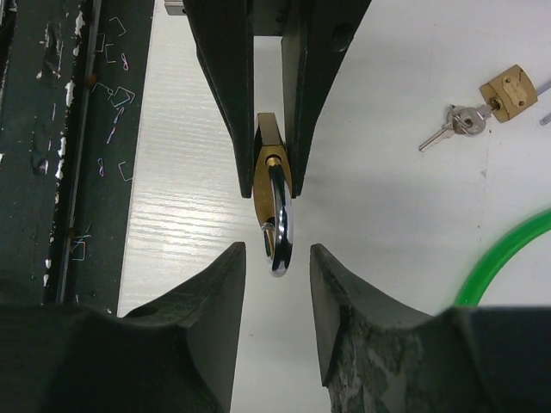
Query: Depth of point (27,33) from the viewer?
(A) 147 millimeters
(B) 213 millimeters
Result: (B) 213 millimeters
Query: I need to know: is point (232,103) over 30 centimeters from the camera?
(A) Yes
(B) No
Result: (B) No
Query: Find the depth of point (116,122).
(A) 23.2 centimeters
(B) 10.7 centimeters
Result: (A) 23.2 centimeters
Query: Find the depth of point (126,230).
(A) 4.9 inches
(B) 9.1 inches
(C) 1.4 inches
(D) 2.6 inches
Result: (B) 9.1 inches
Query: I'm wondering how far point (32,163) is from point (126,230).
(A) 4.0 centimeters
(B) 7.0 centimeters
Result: (B) 7.0 centimeters
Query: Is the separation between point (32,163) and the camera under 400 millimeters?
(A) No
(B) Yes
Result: (B) Yes
